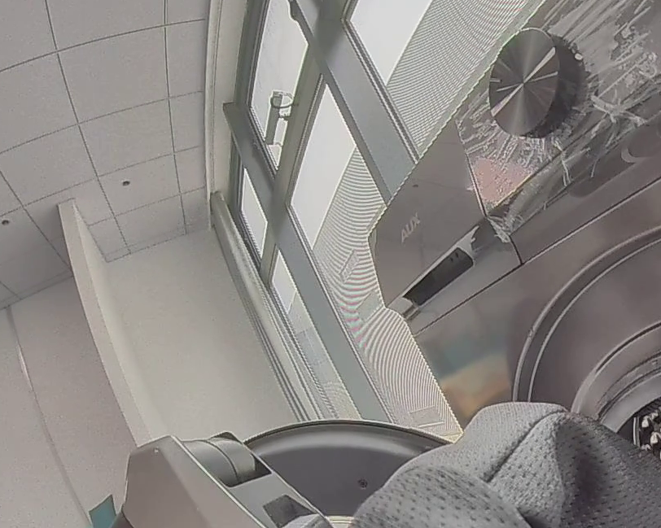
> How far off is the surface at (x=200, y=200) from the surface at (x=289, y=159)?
191.8 centimeters
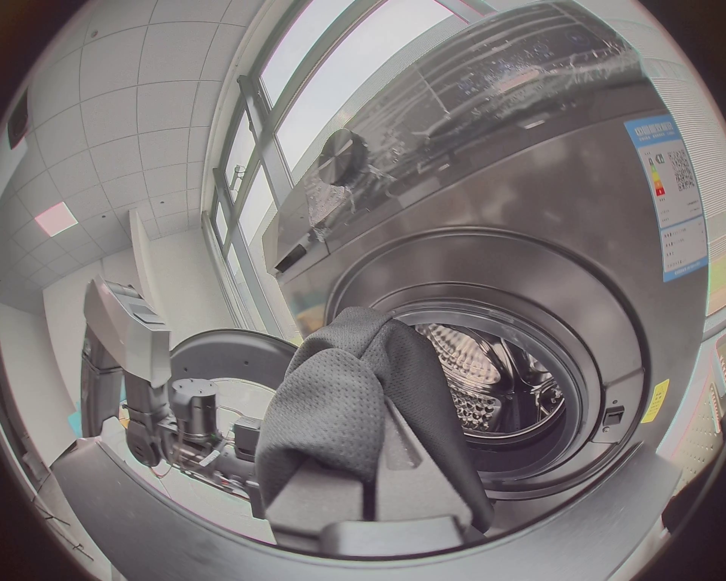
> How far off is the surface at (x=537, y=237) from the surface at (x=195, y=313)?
429.5 centimeters
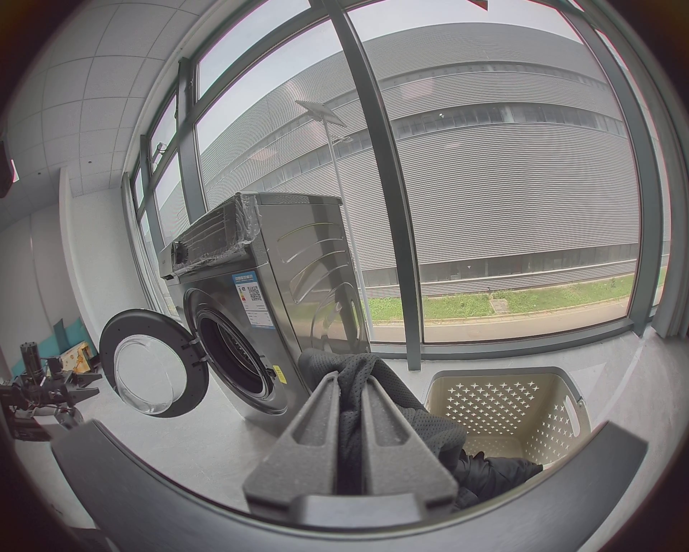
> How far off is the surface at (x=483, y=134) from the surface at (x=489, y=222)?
35.1 centimeters
